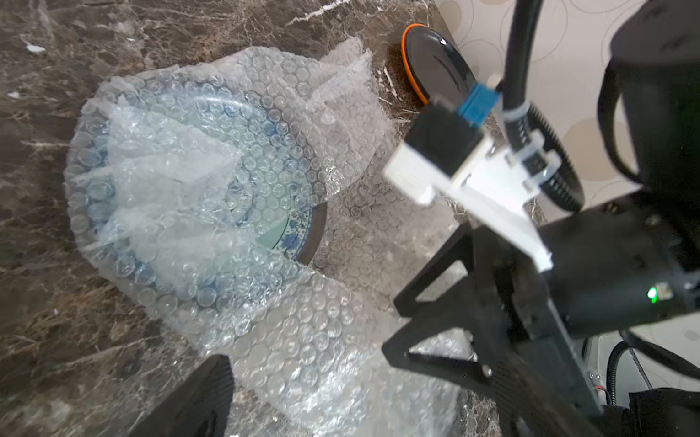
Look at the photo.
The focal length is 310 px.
Distance, point 251,139 to point 385,10? Measure in cm.
Answer: Estimated: 31 centimeters.
I'd like the distance from the camera to point 385,10. Measure in cm.
Answer: I'd say 41 centimeters.
Find the depth of point 407,183. Measure in cm.
Answer: 16 centimeters from the camera.
Give me the range from the camera to point 251,139. Measure in cm.
Answer: I'd estimate 23 centimeters.
Does point 414,263 sit beyond the 20 centimeters mark from the camera? Write 1 for yes and 0 for no.
Answer: 1
Where along the depth axis is point 378,235, counting from the camera? Measure in cm.
Answer: It's 29 centimeters away.
Along the viewing direction, how far away is point 522,269? Measure in cm.
Answer: 14 centimeters or so.
Need depth of point 455,254 from the camera. Measure in cm.
Answer: Depth: 21 centimeters.
